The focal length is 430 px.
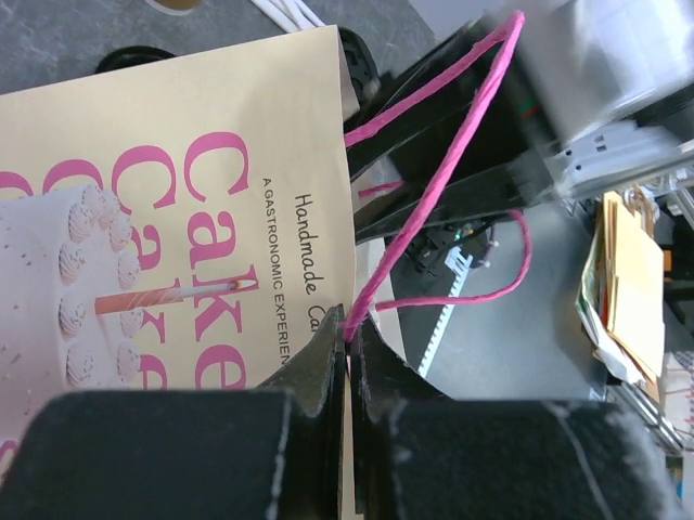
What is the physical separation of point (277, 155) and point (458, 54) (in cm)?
7.6

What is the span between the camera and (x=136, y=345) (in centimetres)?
17.2

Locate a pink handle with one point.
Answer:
(434,184)

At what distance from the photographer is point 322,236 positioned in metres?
0.16

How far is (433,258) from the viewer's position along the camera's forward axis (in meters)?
0.55

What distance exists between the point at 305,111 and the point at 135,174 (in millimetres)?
74

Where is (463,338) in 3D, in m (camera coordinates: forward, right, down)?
(0.561, 0.145, 0.102)

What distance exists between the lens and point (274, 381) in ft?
0.28

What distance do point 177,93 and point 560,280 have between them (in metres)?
0.71

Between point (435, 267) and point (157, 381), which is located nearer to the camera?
point (157, 381)

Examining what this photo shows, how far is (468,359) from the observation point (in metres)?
0.56

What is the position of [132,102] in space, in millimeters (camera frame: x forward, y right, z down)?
(173, -91, -66)

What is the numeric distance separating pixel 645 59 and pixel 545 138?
48mm

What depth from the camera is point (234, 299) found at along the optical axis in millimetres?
164

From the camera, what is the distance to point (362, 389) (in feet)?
0.26

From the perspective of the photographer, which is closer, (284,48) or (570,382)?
(284,48)

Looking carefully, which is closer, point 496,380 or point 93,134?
point 93,134

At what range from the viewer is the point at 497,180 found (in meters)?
0.17
